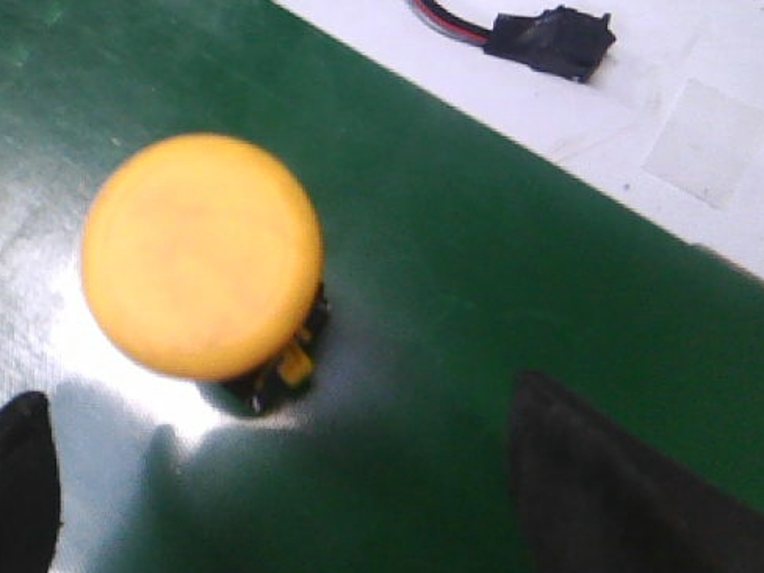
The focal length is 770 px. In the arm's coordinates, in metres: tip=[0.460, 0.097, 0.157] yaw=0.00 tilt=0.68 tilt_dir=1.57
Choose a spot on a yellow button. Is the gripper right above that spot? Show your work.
Yellow button: at (202, 240)
Spot straight below the gripper: (291, 459)
Gap right in the image ≈ -0.014 m
Gap up in the image ≈ 0.031 m
Image right, in the arm's axes = (cos(yaw), sin(yaw)) = (cos(0.00), sin(0.00)) = (1.000, 0.000)
Image up, in the arm's axes = (-sin(yaw), cos(yaw)) = (0.000, 1.000)
Move = gap right × image right + gap up × image up = -0.014 × (1.000, 0.000) + 0.031 × (0.000, 1.000) = (-0.014, 0.031) m
New position = tip + move = (0.460, 0.097) + (-0.014, 0.031) = (0.446, 0.128) m
Distance to move = √((-0.014)² + 0.031²) = 0.034 m
Lined up (within 0.02 m)? 0.034 ≥ 0.02, so no
